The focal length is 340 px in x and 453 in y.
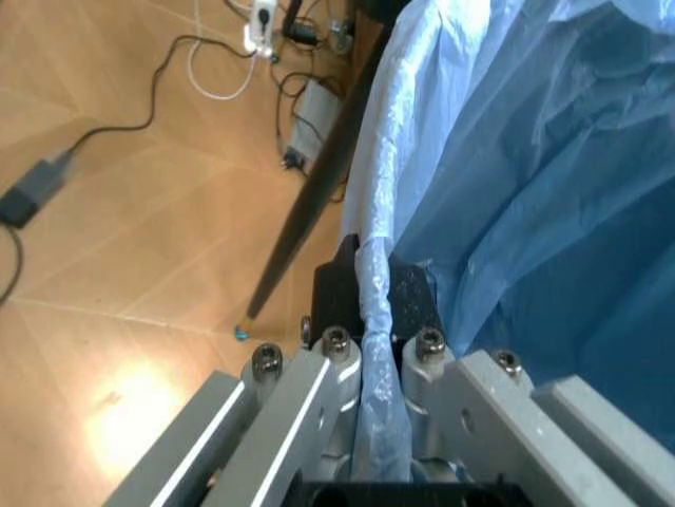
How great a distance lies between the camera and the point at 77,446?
67.0 centimetres

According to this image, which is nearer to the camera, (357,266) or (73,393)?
(357,266)

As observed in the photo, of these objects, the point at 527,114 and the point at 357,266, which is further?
the point at 527,114

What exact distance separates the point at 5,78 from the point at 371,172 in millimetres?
1142

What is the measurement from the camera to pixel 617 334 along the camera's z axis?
19.6 centimetres

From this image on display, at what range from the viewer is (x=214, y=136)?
1.012m

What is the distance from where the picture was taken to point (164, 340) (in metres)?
0.789

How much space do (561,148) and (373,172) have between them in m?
0.132

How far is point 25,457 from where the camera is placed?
636 millimetres

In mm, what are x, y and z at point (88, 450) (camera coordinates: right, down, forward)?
(-502, 293, 675)

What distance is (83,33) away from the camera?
95.2 centimetres

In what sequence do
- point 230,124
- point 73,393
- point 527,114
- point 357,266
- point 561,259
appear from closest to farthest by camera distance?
point 357,266 < point 527,114 < point 561,259 < point 73,393 < point 230,124

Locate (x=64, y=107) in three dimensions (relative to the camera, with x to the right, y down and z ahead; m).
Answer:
(-0.705, -0.286, 0.867)

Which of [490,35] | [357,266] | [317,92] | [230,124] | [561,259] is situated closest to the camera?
[357,266]

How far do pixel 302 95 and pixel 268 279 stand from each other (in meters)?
0.692

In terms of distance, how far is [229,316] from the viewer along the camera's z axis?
864 mm

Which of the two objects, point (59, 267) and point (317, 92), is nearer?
point (59, 267)

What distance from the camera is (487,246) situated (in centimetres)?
23.0

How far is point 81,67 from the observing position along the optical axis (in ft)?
3.013

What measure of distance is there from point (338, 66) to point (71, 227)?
969mm

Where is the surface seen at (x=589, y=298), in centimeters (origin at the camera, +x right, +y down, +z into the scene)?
(15.1, 1.9, 20.5)

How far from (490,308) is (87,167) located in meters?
0.969

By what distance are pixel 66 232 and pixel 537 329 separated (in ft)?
3.094
